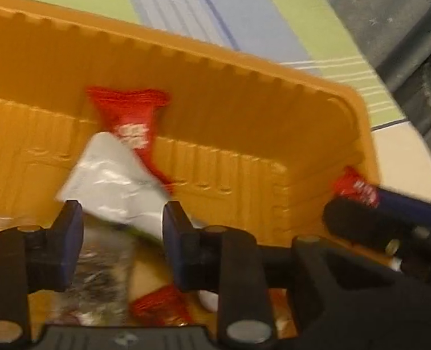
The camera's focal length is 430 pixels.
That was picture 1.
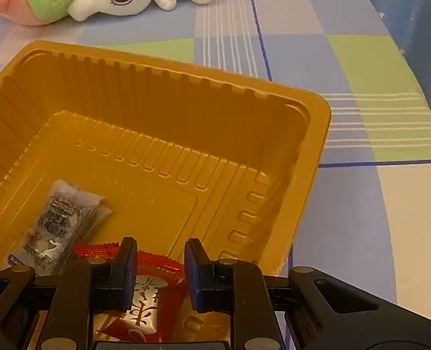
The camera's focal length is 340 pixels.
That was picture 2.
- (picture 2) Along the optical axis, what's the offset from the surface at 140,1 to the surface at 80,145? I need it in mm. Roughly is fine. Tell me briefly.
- Around -100mm, I think.
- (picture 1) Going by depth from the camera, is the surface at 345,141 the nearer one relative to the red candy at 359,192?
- No
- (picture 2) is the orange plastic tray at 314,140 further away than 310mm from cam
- No
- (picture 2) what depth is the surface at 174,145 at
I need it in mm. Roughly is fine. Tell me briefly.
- Somewhere near 277mm.
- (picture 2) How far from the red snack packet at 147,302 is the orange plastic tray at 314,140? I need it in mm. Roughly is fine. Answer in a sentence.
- My estimate is 129mm.
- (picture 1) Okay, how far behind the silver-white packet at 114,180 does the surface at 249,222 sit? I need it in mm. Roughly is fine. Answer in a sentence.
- I'd say 59mm.
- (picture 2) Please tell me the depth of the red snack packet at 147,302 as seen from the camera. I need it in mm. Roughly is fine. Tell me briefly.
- Roughly 181mm from the viewpoint.
